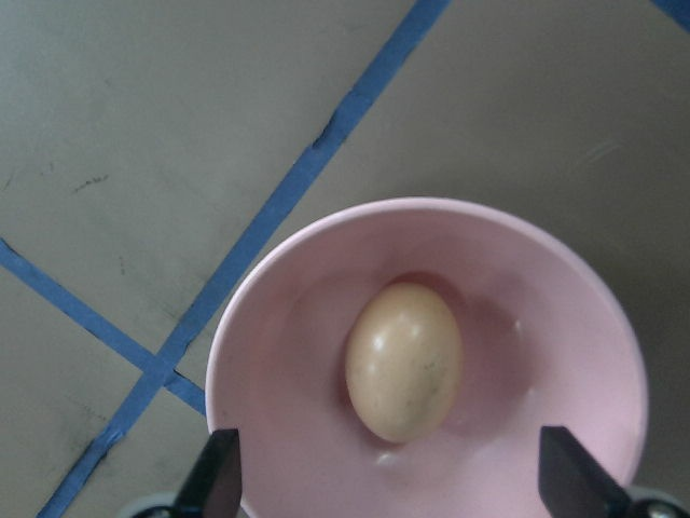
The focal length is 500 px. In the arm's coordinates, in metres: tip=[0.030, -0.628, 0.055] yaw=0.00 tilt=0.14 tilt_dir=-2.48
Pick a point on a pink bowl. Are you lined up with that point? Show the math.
Pink bowl: pixel (552, 353)
Going straight down, the gripper lands at: (388, 402)
Gap right in the image ≈ 0.057 m
Gap up in the image ≈ 0.021 m
Image right, in the arm's axes = (cos(yaw), sin(yaw)) = (cos(0.00), sin(0.00)) = (1.000, 0.000)
Image up, in the arm's axes = (-sin(yaw), cos(yaw)) = (0.000, 1.000)
Move = gap right · image right + gap up · image up = 0.057 · (1.000, 0.000) + 0.021 · (0.000, 1.000) = (0.057, 0.021) m
Target = tip + move = (0.030, -0.628) + (0.057, 0.021) = (0.087, -0.607) m
Distance to move = √(0.057² + 0.021²) = 0.061 m
Lined up (within 0.02 m)? 0.061 ≥ 0.02, so no
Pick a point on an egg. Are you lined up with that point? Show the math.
Egg: pixel (403, 355)
Going straight down, the gripper lands at: (388, 402)
Gap right in the image ≈ 0.005 m
Gap up in the image ≈ 0.017 m
Image right, in the arm's axes = (cos(yaw), sin(yaw)) = (cos(0.00), sin(0.00)) = (1.000, 0.000)
Image up, in the arm's axes = (-sin(yaw), cos(yaw)) = (0.000, 1.000)
Move = gap right · image right + gap up · image up = 0.005 · (1.000, 0.000) + 0.017 · (0.000, 1.000) = (0.005, 0.017) m
Target = tip + move = (0.030, -0.628) + (0.005, 0.017) = (0.035, -0.611) m
Distance to move = √(0.005² + 0.017²) = 0.018 m
Lined up (within 0.02 m)? 0.018 < 0.02, so yes
